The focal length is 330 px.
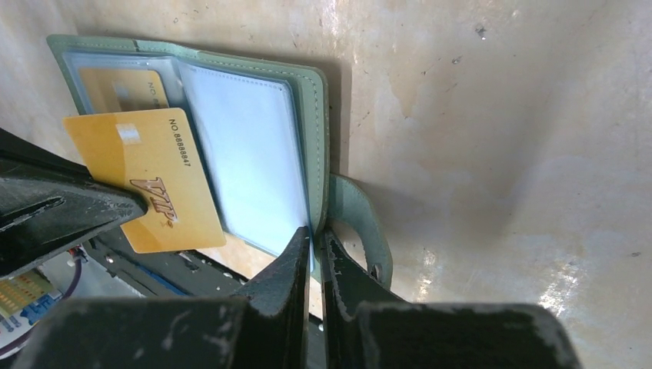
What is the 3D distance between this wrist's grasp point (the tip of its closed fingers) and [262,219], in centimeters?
2.9

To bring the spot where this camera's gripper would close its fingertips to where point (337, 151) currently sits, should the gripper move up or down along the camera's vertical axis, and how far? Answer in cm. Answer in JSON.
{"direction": "up", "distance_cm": 3.4}

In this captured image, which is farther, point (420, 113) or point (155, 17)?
point (155, 17)

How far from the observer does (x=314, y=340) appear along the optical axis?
0.670ft

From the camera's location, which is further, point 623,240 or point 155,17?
point 155,17

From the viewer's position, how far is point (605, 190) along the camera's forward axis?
0.083 metres

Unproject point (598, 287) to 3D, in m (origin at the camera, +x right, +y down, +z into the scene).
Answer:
(0.080, 0.029, 0.096)

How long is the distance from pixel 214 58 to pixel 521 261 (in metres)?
0.129

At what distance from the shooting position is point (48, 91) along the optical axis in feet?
0.783

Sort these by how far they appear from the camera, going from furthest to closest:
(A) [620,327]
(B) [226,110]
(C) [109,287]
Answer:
1. (C) [109,287]
2. (B) [226,110]
3. (A) [620,327]

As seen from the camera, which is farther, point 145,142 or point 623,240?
point 145,142

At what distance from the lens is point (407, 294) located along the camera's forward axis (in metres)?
0.142

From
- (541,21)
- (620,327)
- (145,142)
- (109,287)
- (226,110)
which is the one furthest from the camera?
(109,287)

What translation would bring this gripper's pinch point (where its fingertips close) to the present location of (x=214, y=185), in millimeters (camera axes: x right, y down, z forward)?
(-53, -21, 20)

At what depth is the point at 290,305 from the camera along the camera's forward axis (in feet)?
0.224

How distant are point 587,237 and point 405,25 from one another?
0.254 ft

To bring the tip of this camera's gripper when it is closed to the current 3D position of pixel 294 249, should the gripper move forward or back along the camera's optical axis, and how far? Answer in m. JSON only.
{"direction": "back", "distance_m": 0.037}

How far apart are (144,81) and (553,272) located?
17.4cm

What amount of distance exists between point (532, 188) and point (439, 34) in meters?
0.050

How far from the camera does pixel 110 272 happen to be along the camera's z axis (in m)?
0.363

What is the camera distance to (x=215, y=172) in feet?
0.529

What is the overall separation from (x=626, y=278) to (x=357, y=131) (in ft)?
0.289

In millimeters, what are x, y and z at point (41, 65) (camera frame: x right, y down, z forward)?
(-194, -83, 224)

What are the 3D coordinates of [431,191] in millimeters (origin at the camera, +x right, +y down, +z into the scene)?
(35, 1, 111)

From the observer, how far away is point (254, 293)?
7.6cm

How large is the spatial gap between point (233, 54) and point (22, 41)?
198 millimetres

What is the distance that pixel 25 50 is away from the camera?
22.5 cm
